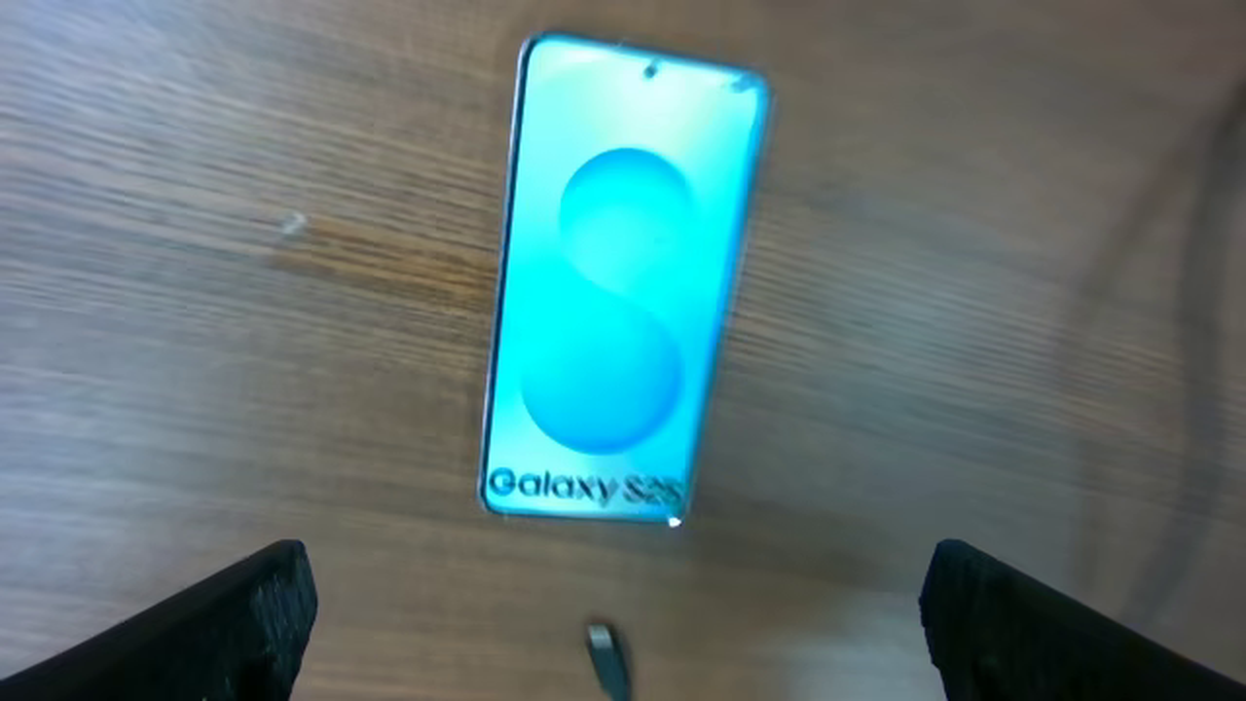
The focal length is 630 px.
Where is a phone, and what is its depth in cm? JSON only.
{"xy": [637, 127], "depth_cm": 17.9}
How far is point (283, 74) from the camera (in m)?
0.167
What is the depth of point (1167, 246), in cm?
23.4
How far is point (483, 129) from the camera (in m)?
0.180
